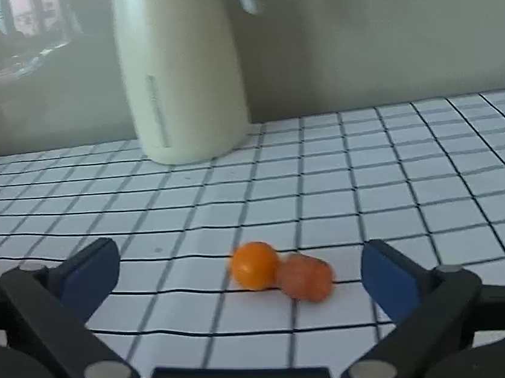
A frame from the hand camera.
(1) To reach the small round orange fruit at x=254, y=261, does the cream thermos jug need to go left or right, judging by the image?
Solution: right
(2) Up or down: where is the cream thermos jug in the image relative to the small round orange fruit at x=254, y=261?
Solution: up
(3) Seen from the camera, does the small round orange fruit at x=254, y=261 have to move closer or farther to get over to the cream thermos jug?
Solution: farther
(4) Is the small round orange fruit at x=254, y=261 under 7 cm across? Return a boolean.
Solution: true
